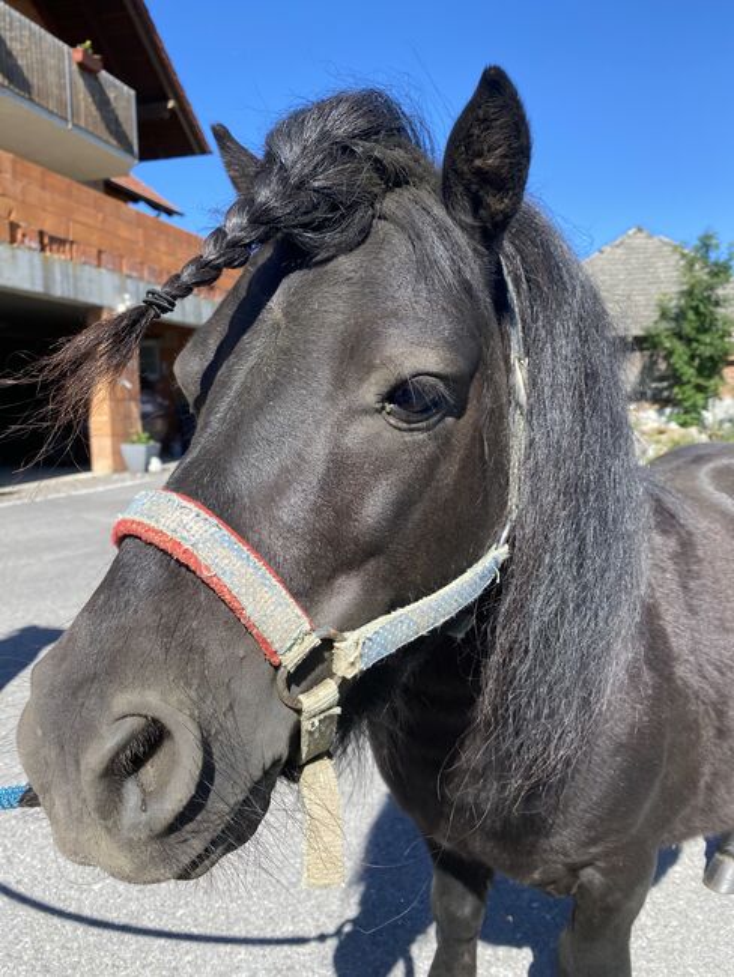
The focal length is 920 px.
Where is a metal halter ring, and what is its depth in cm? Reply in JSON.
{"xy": [285, 672], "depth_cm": 51.2}
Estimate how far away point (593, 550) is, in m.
0.647
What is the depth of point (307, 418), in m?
0.530
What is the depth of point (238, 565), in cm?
50.2
